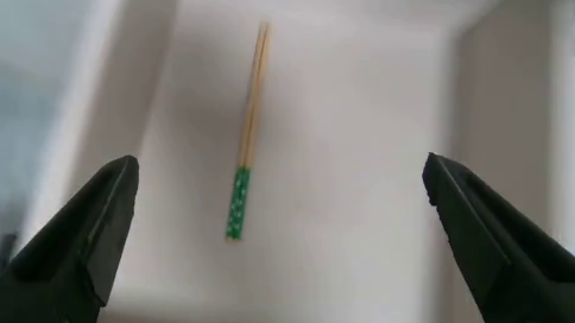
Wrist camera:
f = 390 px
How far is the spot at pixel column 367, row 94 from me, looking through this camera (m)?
0.434 metres
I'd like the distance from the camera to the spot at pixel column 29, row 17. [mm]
423 millimetres
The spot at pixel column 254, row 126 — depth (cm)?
39.9 centimetres
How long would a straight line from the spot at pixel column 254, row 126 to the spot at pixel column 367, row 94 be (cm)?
13.1 centimetres
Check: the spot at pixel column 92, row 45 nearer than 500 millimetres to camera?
Yes
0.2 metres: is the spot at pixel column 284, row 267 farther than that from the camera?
Yes
